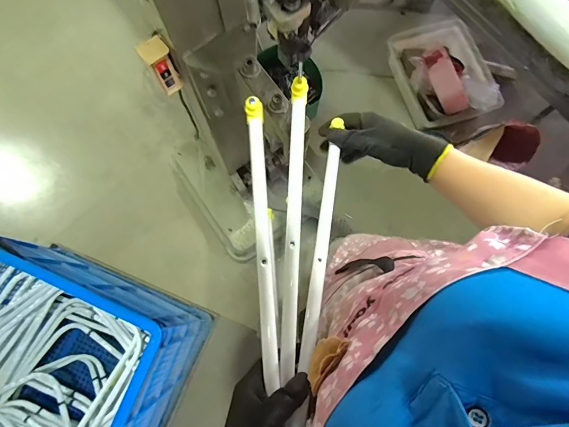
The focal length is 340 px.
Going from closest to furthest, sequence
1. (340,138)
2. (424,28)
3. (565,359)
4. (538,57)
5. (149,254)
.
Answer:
(565,359) → (340,138) → (538,57) → (149,254) → (424,28)

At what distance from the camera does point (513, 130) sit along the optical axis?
50.72 inches

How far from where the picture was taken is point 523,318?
0.190 metres

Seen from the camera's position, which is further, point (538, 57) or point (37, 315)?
point (37, 315)

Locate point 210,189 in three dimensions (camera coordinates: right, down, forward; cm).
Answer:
(-29.6, -9.5, 138.1)

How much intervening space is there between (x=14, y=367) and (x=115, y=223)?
0.590 metres

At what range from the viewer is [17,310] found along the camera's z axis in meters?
1.113

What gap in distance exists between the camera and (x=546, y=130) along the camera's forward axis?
1.481m

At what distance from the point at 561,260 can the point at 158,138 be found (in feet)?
5.014

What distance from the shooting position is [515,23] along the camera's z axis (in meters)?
0.729

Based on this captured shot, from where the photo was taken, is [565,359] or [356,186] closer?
[565,359]

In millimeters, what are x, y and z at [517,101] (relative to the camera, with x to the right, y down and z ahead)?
(1204, -581, 1775)

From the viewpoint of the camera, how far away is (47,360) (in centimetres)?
113.9

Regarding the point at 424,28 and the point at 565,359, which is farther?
the point at 424,28

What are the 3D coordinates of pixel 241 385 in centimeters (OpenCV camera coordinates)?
(-4.5, 18.0, 35.8)

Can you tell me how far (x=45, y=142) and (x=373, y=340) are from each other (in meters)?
1.834

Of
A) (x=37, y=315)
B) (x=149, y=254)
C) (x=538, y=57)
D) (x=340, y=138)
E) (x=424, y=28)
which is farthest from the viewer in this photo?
(x=424, y=28)

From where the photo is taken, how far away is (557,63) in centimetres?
71.7

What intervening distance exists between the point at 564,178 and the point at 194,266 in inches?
65.78

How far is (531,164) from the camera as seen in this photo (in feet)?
5.145

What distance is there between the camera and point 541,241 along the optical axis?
8.68 inches

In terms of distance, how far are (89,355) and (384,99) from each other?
1.629 m

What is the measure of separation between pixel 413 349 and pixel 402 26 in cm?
184.9
